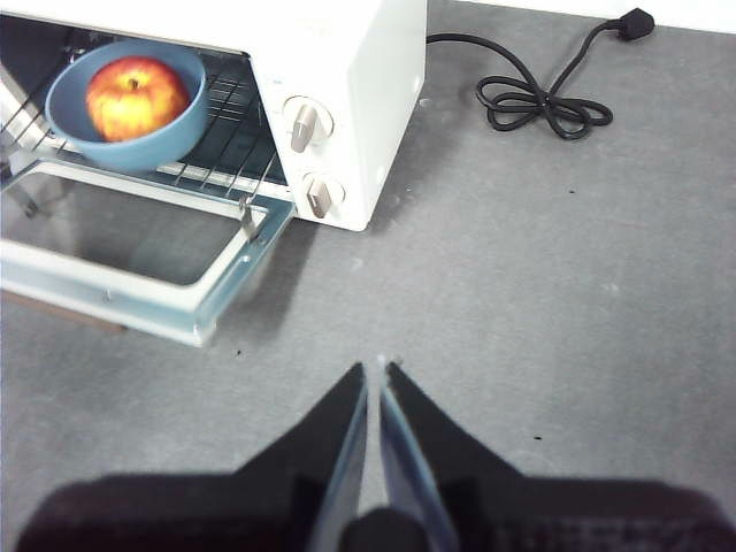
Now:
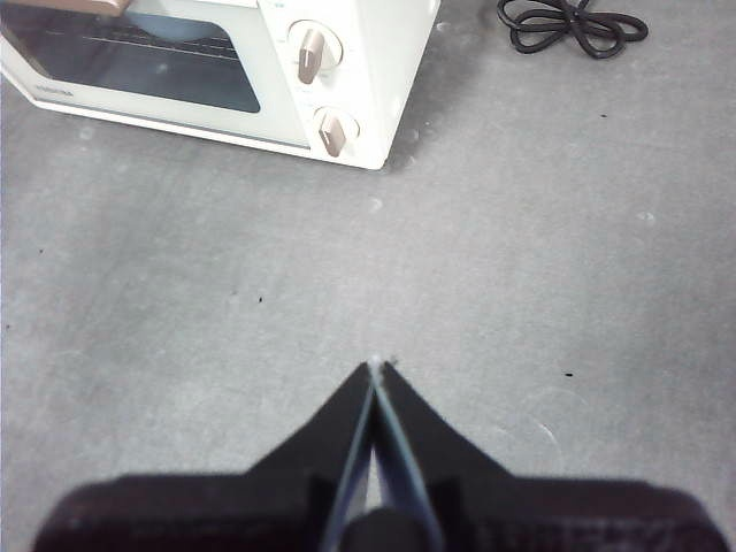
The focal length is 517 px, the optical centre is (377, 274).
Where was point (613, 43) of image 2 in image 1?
[581, 126]
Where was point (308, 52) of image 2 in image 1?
[302, 125]
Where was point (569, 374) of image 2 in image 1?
[538, 437]
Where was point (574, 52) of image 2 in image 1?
[545, 132]
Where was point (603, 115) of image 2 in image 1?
[571, 191]
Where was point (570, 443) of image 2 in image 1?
hidden
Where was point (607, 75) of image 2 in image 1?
[575, 155]
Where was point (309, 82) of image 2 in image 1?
[301, 150]
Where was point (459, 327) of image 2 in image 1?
[433, 386]
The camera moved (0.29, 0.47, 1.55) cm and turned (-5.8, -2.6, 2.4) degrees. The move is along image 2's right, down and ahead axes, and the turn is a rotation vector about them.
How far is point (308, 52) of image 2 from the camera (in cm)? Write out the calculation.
Same point in image 1: (302, 125)
Lens distortion: small
With the camera's turn undone = (302, 125) rotated by (5.8, 2.6, -2.4) degrees = (316, 70)
Shift in y = 70 - 52 = 18 px
Pixels from centre = 70 - 274 = -204 px
Depth = (focal length * move down - pixels from centre * move ahead) / shift = (517 * 0.47 - (-204) * 1.55) / 18 = (242.99 - (-316.2)) / 18 = 559.19 / 18 = 31.1 cm
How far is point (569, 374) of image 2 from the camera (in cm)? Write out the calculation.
Same point in image 1: (538, 437)
Lens distortion: small
With the camera's turn undone = (538, 437) rotated by (5.8, 2.6, -2.4) degrees = (565, 376)
Shift in x = 565 - 569 = -4 px, too small to triangulate
Estimated depth ≈ 38.1 cm
